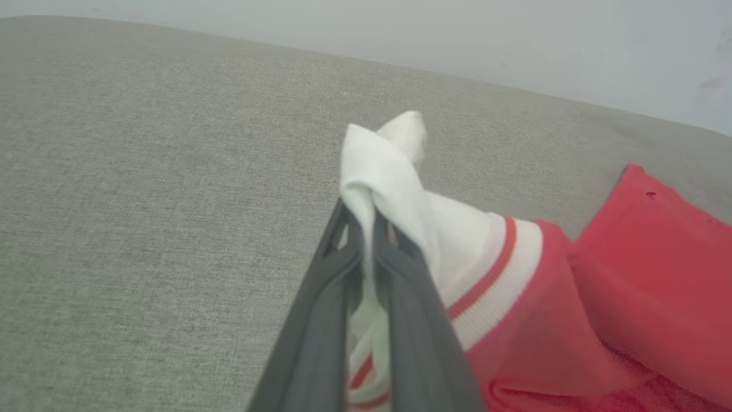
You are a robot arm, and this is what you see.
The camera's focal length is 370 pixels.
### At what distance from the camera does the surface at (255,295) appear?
Around 20.7 centimeters.

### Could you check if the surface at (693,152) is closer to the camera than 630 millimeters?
Yes.

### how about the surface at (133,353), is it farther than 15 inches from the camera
No.

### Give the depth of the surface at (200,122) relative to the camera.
Around 29.4 centimeters.

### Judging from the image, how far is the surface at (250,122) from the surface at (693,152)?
Around 51.7 centimeters.

